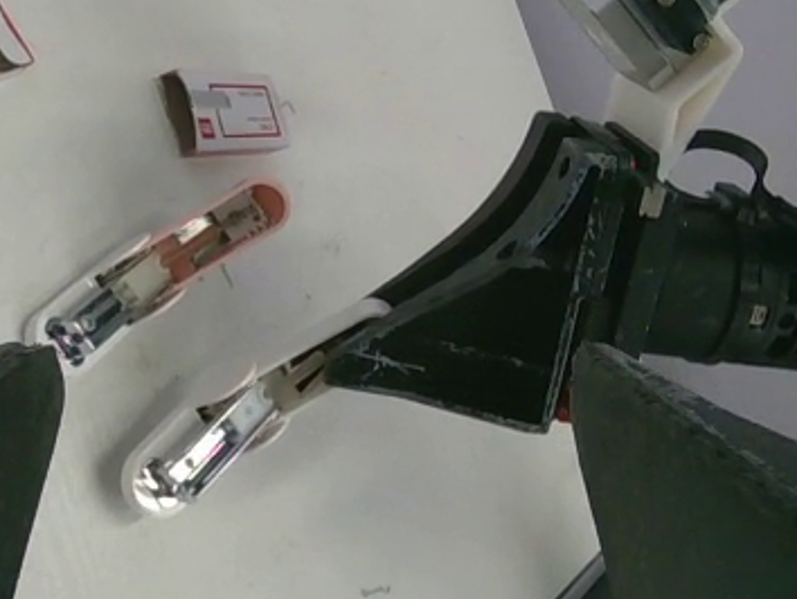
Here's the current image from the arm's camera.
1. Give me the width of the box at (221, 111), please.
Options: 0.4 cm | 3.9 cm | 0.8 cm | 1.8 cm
3.9 cm
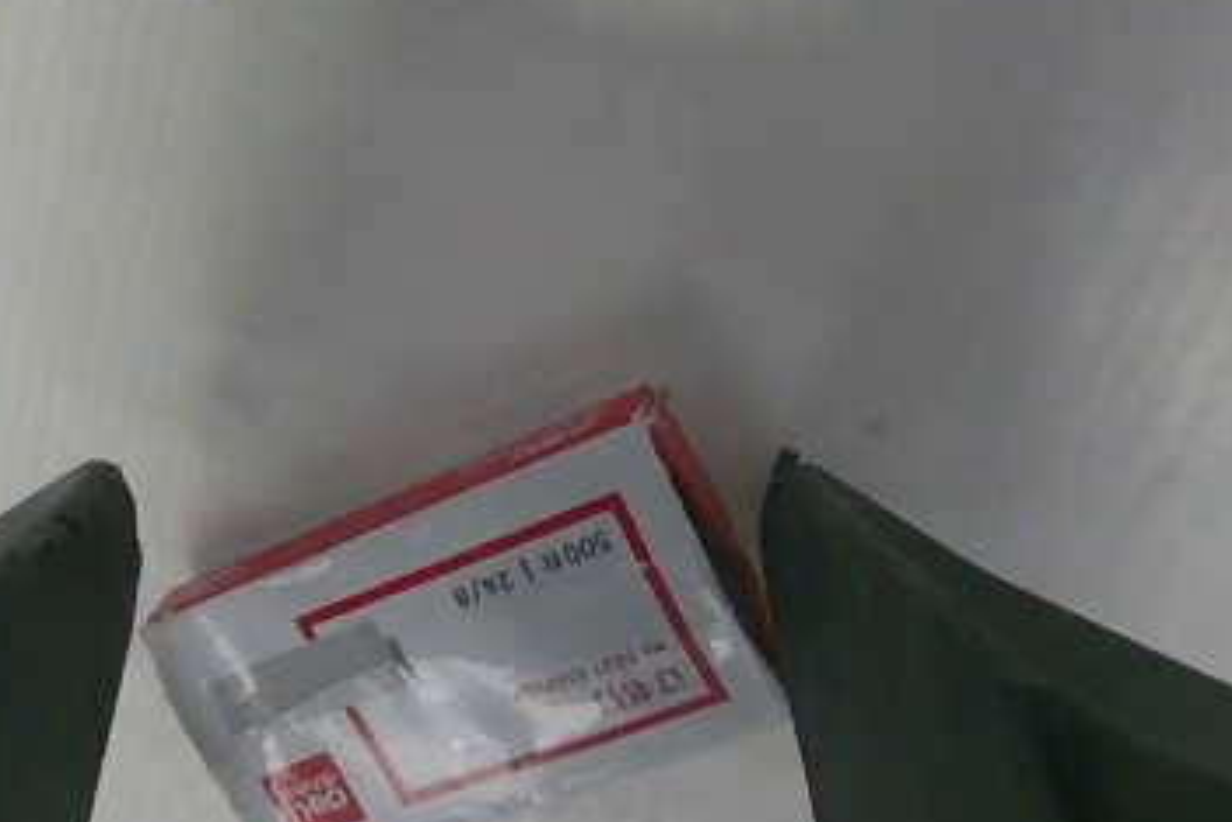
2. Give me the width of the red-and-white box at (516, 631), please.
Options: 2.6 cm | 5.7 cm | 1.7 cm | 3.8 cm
3.8 cm
